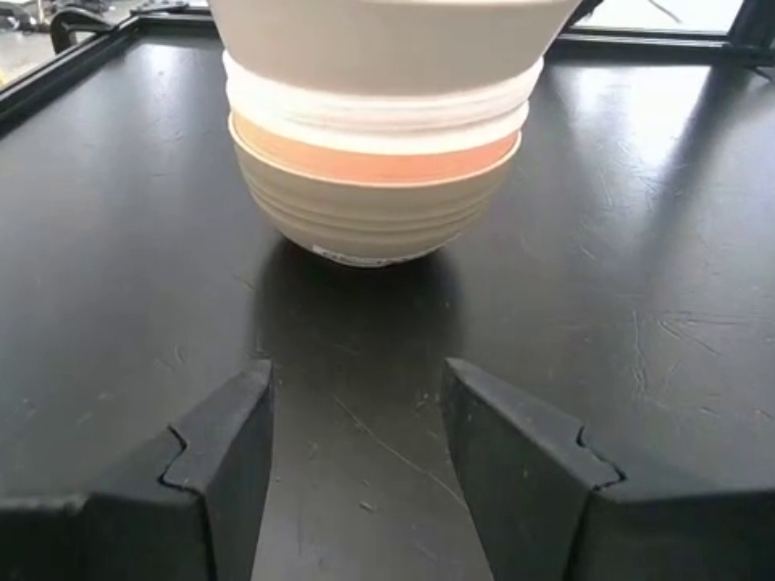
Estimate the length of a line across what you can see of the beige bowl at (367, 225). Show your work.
Real size ≈ 11.6 cm
Edge pixels: (250, 189), (485, 207)
Size in the image = sqrt((485 - 250)^2 + (207 - 189)^2) = 236 px
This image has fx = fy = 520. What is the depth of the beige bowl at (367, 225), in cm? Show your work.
Distance from the camera = focal length * real size / size in the image = 520 * 11.6 / 236 = 25.6 cm
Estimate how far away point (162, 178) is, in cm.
38.5
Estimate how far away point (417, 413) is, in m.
0.226
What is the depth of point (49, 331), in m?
0.264
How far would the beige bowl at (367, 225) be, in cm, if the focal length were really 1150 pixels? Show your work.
Distance from the camera = focal length * real size / size in the image = 1150 * 11.6 / 236 = 56.5 cm
